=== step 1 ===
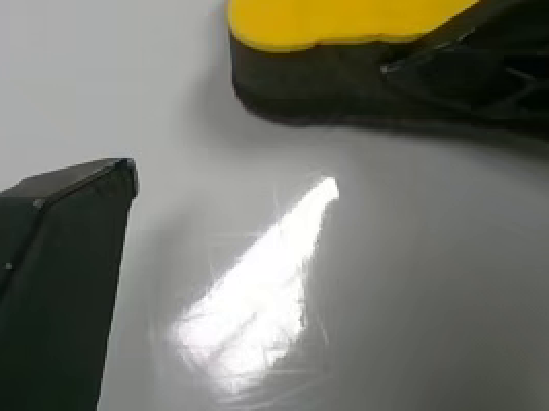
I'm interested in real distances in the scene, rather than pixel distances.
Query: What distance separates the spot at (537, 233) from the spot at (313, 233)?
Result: About 4.1 centimeters
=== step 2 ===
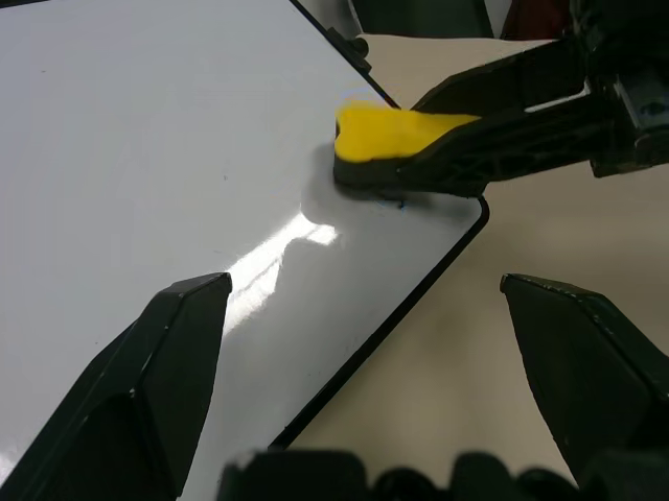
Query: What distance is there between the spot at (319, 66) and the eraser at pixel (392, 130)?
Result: About 7.6 centimeters
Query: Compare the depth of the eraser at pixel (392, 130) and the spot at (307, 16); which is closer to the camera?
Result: The eraser at pixel (392, 130)
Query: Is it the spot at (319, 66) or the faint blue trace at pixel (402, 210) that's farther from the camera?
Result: The spot at (319, 66)
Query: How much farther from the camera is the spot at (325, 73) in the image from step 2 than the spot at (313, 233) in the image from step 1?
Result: 7.5 centimeters
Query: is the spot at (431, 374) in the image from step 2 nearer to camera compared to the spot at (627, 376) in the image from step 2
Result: No
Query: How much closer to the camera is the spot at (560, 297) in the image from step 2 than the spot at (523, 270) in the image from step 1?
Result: 6.2 centimeters
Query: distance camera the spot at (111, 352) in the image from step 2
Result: About 6.4 centimeters
